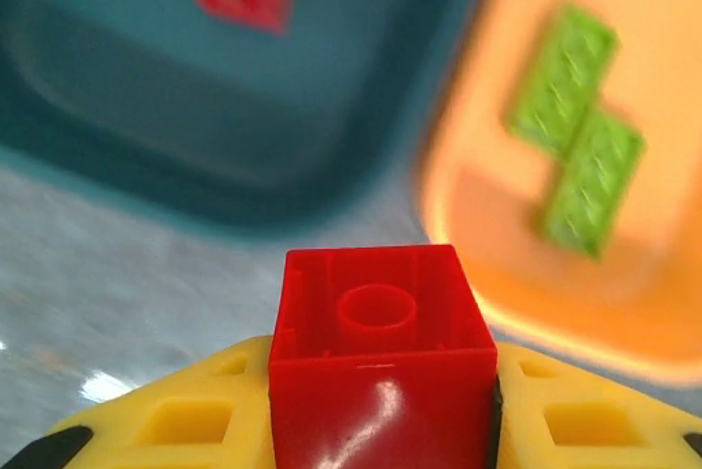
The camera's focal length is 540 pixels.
Q1. Imagine someone sliding the teal container seen at (96, 81) over to the small green brick seen at (579, 47). Right or left, in the image?
A: right
B: left
A1. A

Q2. Quick check: is the small green brick seen at (579, 47) too wide for fingers that open to 6.4 cm?
A: No
B: Yes
A2. A

